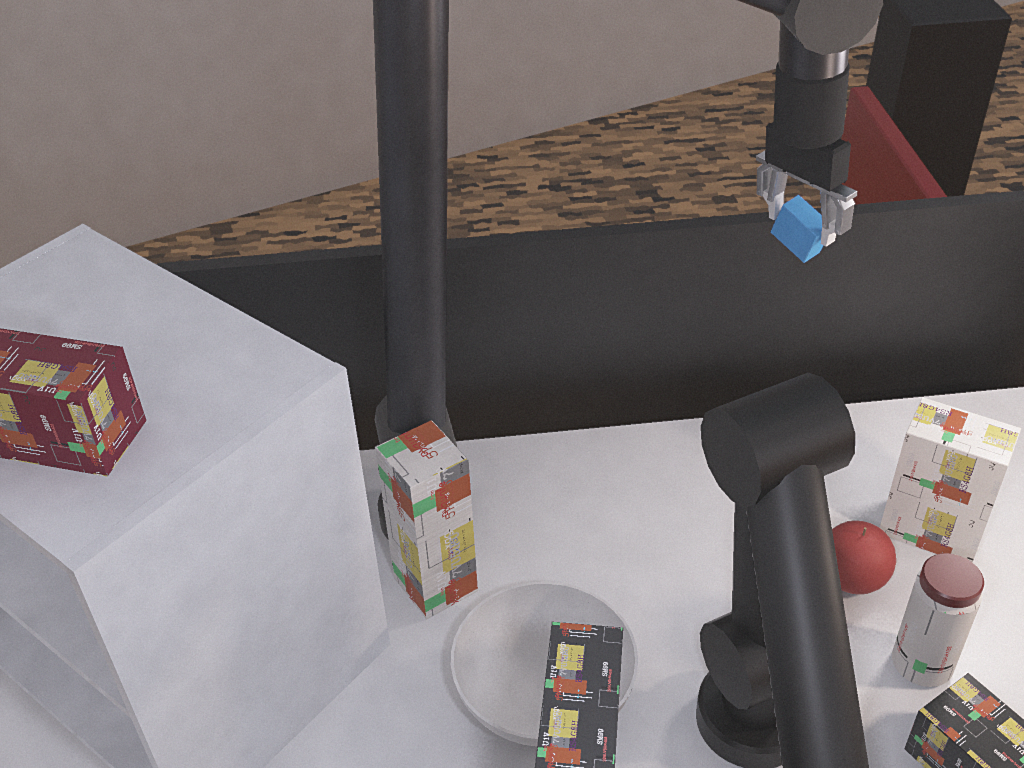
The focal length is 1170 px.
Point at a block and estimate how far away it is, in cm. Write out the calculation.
Pixel: (799, 228)
Endpoints: (781, 210), (821, 247)
Size in the image = sqrt((821 - 781)^2 + (247 - 210)^2) = 54 px
Physical size ≈ 5.5 cm
Depth = focal length * physical size / size in the image = 1170 * 5.5 / 54 = 119.2 cm
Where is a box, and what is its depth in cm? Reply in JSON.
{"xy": [428, 517], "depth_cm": 114.1}
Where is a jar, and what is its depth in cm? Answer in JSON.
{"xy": [938, 619], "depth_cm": 108.6}
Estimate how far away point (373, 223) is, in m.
3.38
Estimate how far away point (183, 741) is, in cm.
99.1
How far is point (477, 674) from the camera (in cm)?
116.2
